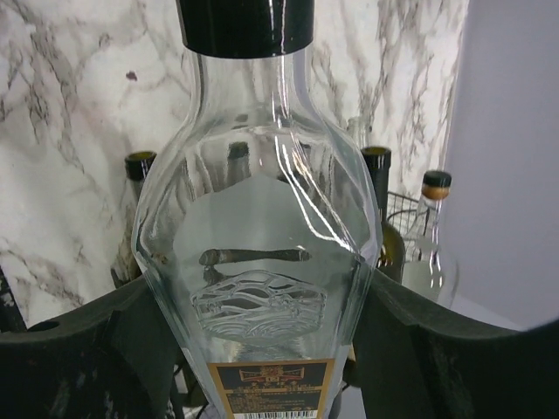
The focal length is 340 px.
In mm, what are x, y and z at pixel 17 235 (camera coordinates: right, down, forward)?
(-230, 20, 293)

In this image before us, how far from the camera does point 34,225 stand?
29.8 centimetres

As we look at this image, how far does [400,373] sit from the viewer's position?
0.07 meters

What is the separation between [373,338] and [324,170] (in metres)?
0.05

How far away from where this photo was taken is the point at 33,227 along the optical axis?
298 millimetres

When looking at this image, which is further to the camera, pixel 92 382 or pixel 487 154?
pixel 487 154

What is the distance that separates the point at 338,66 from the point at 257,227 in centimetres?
41.6

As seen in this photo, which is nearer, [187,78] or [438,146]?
[187,78]

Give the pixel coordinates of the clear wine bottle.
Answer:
(258, 236)

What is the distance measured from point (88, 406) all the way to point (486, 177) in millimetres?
726

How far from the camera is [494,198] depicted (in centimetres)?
64.4

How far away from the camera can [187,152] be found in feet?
0.30

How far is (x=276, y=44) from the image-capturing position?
0.259 feet

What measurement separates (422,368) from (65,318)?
0.08m

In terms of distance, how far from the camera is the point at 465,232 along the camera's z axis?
0.71m

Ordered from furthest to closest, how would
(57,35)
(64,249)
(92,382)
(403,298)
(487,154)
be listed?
(487,154), (64,249), (57,35), (403,298), (92,382)

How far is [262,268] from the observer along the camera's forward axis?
0.09 meters

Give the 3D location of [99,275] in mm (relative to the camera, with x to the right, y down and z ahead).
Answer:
(-187, 65, 347)
